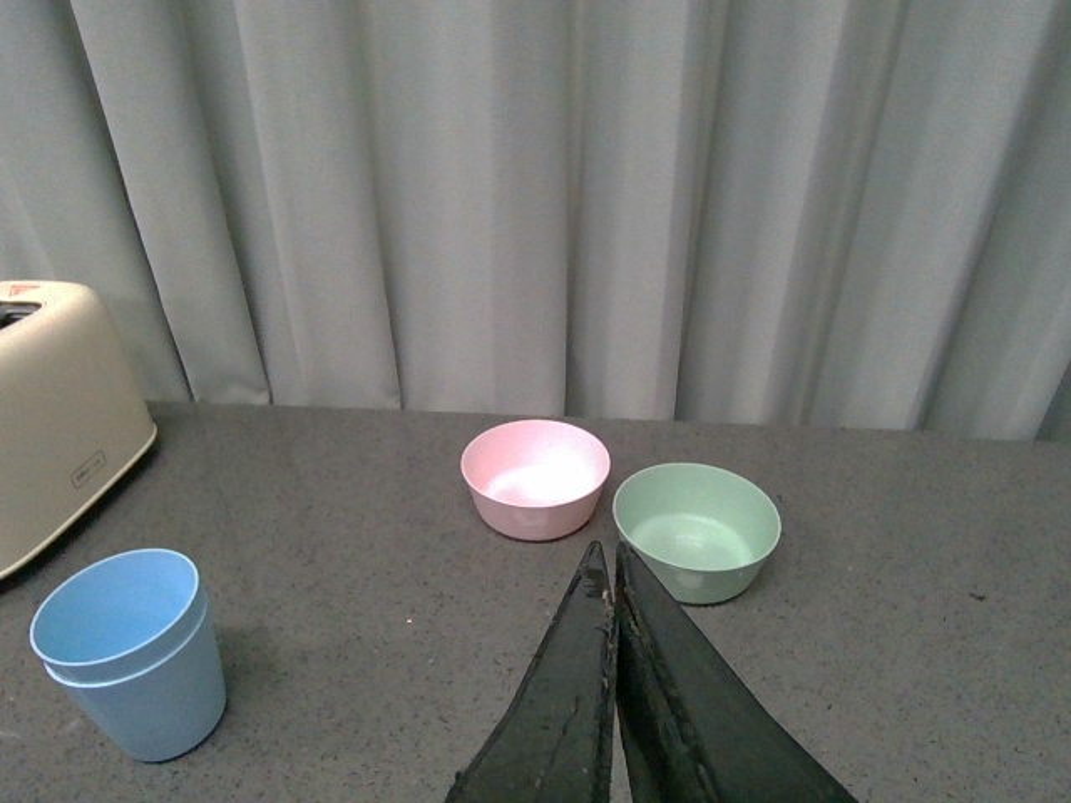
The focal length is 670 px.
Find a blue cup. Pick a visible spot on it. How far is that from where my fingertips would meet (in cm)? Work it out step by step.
Where the fingertips would meet: at (588, 559), depth ≈ 10.0 cm
Blue cup: at (124, 634), depth ≈ 36.6 cm
Ahead = object depth - fingertip depth = 36.6 - 10.0 = 26.6 cm
Right of the fingertips ≈ -23.6 cm
Down from the fingertips ≈ 10.2 cm
Distance = sqrt(ahead^2 + right^2 + down^2) = sqrt(26.6^2 + (-23.6)^2 + 10.2^2) = 37.0 cm
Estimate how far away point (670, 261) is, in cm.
60.0
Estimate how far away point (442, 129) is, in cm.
55.4
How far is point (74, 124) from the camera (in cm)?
56.1
